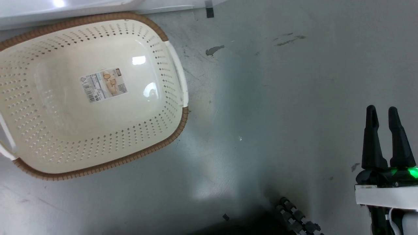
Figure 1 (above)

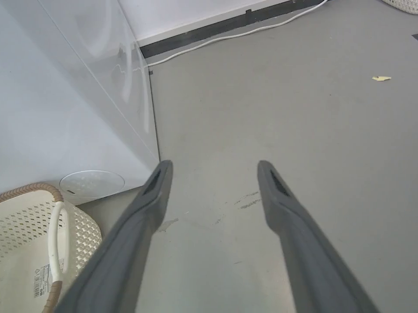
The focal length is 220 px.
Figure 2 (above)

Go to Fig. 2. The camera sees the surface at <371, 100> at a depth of 504 mm.
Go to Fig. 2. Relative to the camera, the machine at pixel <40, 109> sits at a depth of 249 mm.
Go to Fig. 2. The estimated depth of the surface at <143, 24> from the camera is 679 mm.
